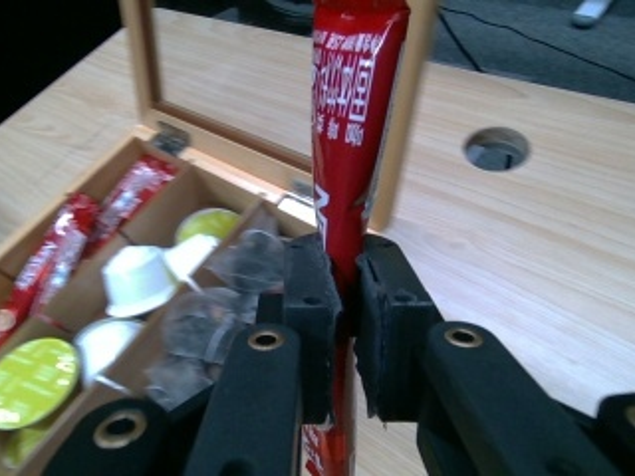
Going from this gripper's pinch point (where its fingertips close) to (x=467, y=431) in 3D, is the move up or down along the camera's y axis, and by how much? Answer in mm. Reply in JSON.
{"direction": "down", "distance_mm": 18}

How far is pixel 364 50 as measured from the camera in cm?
7.1

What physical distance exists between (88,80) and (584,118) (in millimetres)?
559

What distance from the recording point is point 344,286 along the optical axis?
0.093m

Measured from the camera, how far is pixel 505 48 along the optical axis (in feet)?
4.610

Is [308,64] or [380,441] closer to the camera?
[380,441]

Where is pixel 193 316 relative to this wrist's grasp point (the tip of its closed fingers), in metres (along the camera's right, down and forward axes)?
(-0.073, 0.037, 0.124)

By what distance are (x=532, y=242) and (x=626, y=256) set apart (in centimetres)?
5.4

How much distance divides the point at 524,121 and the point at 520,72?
3.757 feet

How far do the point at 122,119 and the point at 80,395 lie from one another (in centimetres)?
35.3

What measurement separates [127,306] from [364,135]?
0.229 meters

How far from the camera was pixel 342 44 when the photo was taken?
0.073m

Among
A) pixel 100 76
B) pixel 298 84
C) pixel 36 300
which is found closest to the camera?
pixel 36 300

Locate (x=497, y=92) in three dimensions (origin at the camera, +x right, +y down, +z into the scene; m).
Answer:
(0.158, -0.129, 0.386)

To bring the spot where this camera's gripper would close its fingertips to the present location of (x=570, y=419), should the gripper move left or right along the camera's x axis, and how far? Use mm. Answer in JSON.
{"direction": "right", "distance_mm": 26}

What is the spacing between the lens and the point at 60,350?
0.802 feet

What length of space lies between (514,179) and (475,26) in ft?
4.605

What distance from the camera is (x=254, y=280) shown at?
24.6 cm

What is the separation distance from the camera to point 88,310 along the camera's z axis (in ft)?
0.914

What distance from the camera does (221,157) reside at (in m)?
0.296

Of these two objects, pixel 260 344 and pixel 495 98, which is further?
pixel 495 98

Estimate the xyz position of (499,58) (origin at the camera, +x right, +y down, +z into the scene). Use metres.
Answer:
(0.575, -0.570, 1.385)

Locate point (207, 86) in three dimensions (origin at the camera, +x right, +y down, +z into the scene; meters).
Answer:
(-0.124, -0.171, 0.481)

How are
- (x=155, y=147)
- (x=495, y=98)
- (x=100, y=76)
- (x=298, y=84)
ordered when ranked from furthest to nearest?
(x=100, y=76), (x=298, y=84), (x=495, y=98), (x=155, y=147)

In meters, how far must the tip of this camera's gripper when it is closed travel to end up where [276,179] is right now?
0.167

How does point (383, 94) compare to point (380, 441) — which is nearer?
point (383, 94)

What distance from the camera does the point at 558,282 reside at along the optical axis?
11.01 inches
